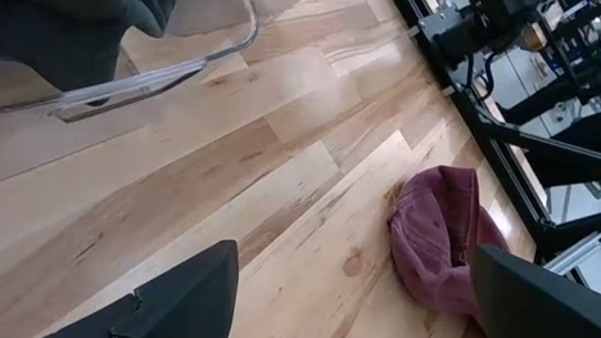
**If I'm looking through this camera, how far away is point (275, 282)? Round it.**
about 12 inches

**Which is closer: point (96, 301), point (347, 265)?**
point (96, 301)

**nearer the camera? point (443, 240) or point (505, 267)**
point (505, 267)

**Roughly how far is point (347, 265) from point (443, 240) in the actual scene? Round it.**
about 6 inches

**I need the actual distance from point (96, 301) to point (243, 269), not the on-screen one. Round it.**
about 4 inches

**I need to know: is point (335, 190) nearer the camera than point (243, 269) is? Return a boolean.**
false

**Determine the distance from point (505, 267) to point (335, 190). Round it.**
about 12 inches

